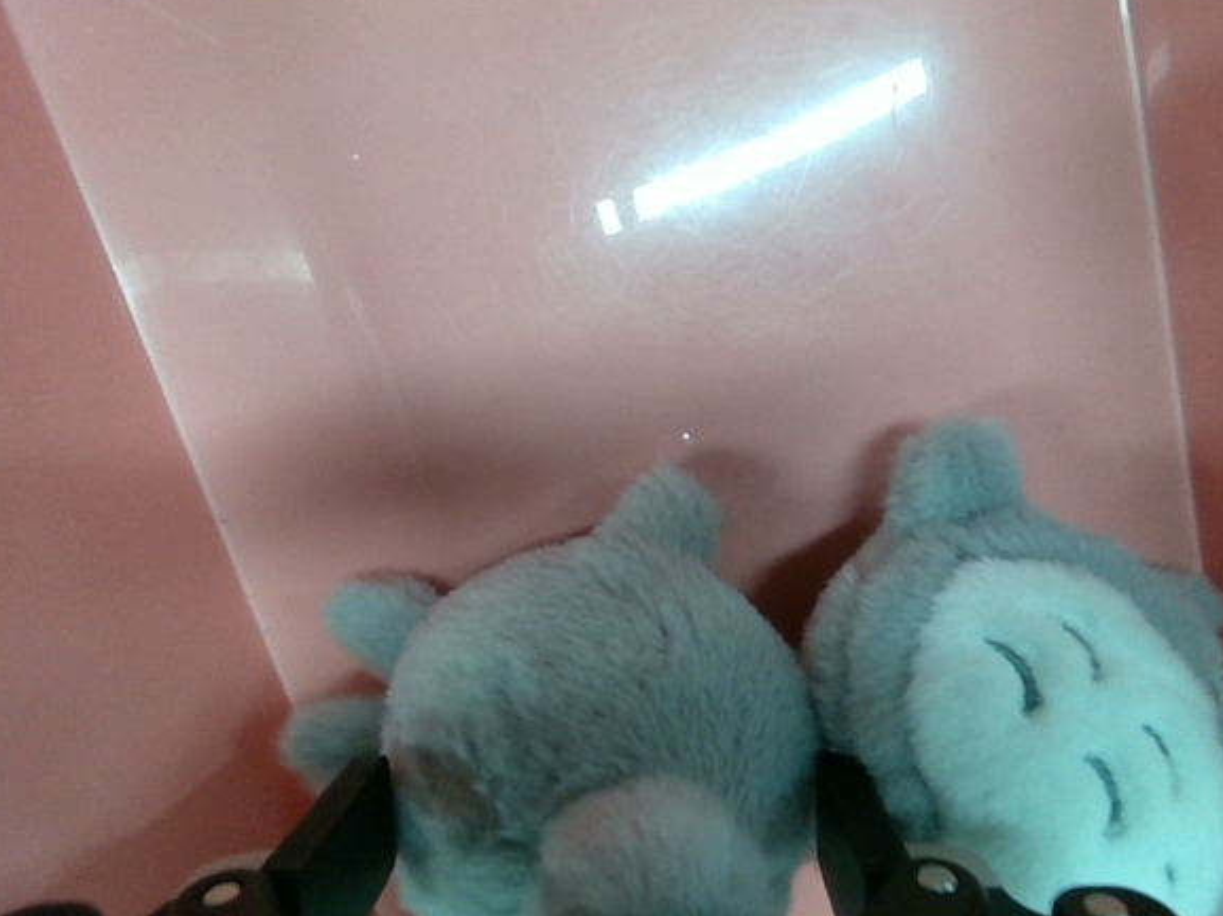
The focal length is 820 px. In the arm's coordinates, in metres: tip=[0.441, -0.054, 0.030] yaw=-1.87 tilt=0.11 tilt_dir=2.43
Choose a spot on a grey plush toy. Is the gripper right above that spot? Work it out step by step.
Grey plush toy: at (594, 730)
Where the gripper would land: (603, 779)
Error right in the picture ~ 0.002 m
Error up in the picture ~ 0.028 m
Picture right, in the arm's axes = (cos(yaw), sin(yaw)) = (cos(-1.87), sin(-1.87)) = (-0.295, -0.956)
Picture up, in the arm's axes = (-sin(yaw), cos(yaw)) = (0.956, -0.295)
Move = error right * picture right + error up * picture up = 0.002 * (-0.295, -0.956) + 0.028 * (0.956, -0.295) = (0.026, -0.010) m
Goal = tip + move = (0.441, -0.054) + (0.026, -0.010) = (0.467, -0.064) m
Length of the move = sqrt(0.026**2 + (-0.010)**2) = 0.028 m
Lined up (within 0.02 m)? 0.028 >= 0.02, so no
